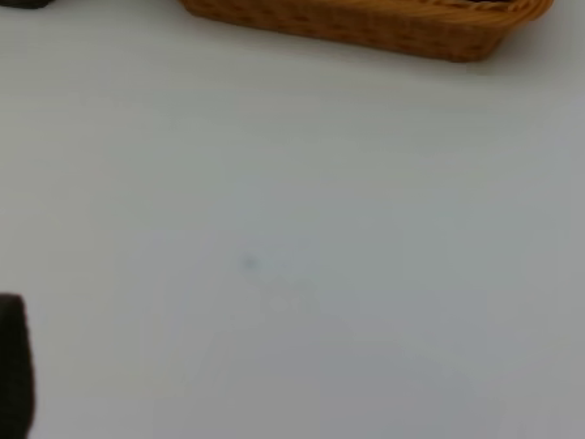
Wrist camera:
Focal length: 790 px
- distance from fingertips to the tan basket at (333, 8): 16.4 inches
